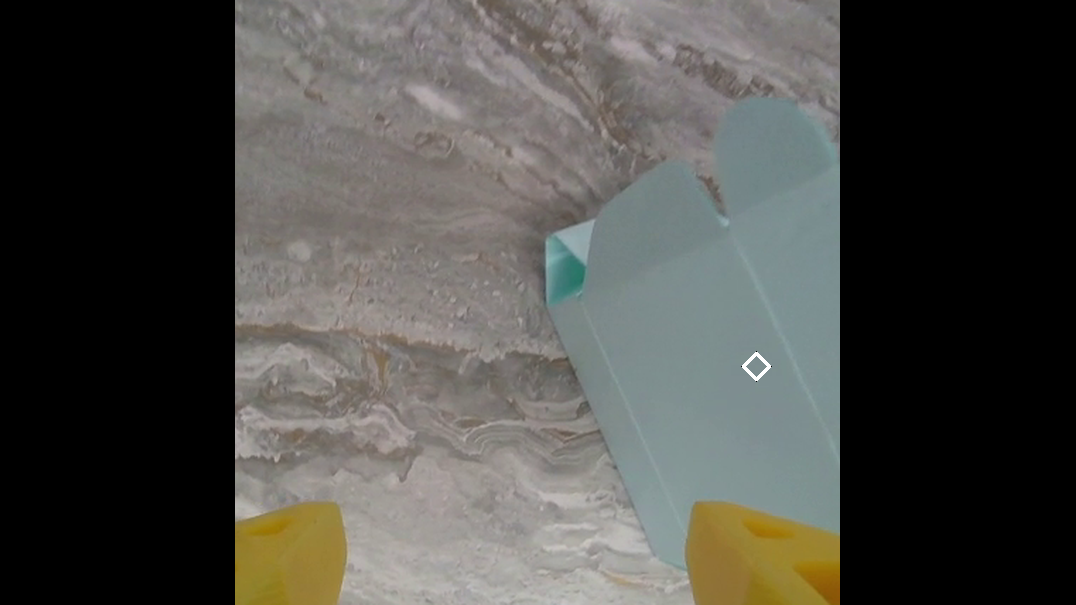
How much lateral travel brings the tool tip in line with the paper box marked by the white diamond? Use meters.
Right by 0.084 meters
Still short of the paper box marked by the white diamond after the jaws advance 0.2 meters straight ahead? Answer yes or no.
No
